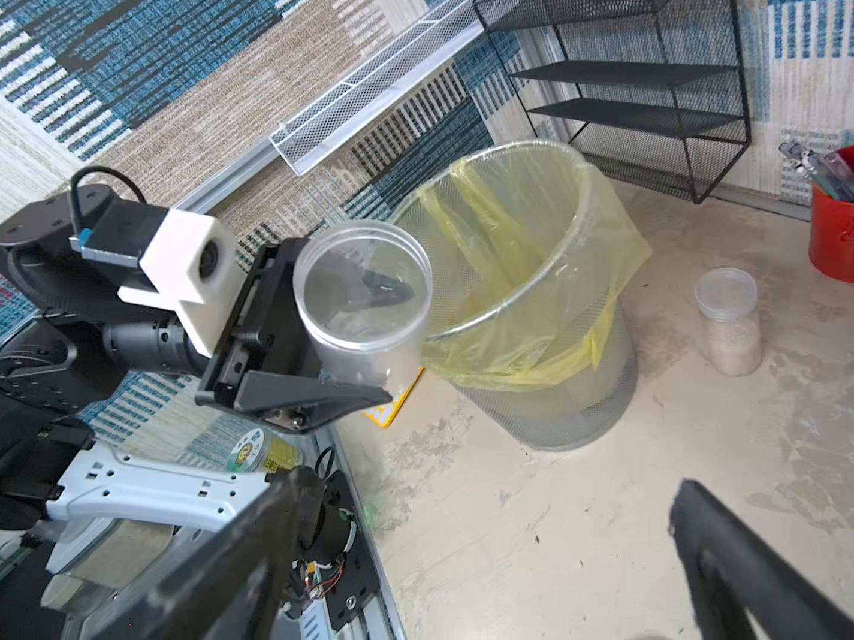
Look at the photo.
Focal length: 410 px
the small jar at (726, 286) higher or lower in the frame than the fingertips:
higher
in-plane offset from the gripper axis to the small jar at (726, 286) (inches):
right 9.6; down 4.2
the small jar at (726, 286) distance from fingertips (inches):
16.0
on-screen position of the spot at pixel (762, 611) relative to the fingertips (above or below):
below
